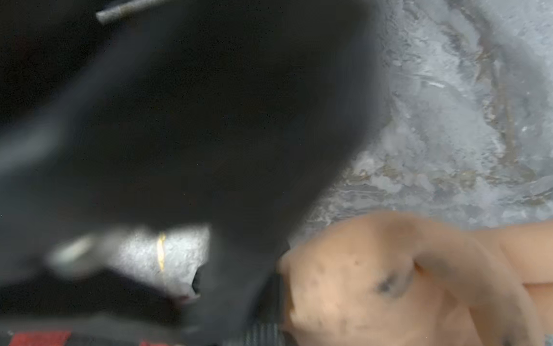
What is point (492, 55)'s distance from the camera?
21.1 centimetres

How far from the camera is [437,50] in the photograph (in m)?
0.206

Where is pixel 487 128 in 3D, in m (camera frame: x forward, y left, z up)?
(0.204, -0.122, 0.024)

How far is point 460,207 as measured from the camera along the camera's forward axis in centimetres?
19.5

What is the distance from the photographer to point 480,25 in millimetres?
213

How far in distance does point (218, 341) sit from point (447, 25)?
21.5 centimetres

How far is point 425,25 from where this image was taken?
0.682 feet

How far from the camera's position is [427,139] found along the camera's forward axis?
198 millimetres

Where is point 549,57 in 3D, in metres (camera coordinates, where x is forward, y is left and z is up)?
(0.216, -0.167, 0.067)

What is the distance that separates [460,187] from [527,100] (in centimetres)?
6.8

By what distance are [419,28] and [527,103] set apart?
0.249ft

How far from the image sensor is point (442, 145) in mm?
199

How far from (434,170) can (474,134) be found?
3.3 cm

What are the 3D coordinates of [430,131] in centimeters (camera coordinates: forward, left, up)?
(19.9, -8.9, 2.3)

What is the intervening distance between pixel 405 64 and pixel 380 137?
4.6 cm

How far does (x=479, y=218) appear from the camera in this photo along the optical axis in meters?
0.196

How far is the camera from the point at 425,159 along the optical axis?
0.196 metres

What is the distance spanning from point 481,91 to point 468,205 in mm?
66
